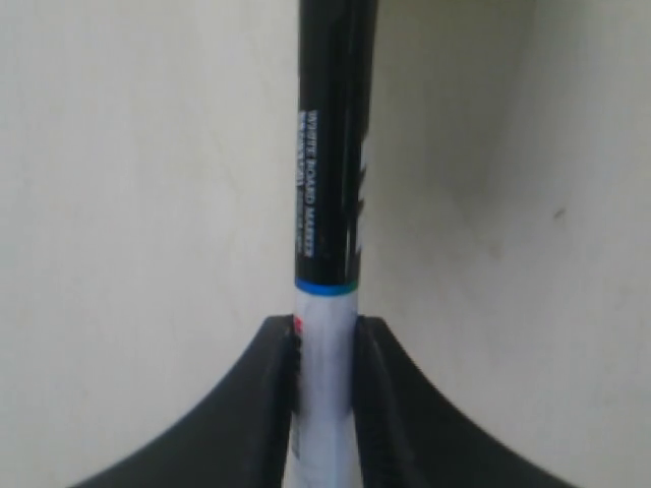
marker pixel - column 332, row 184
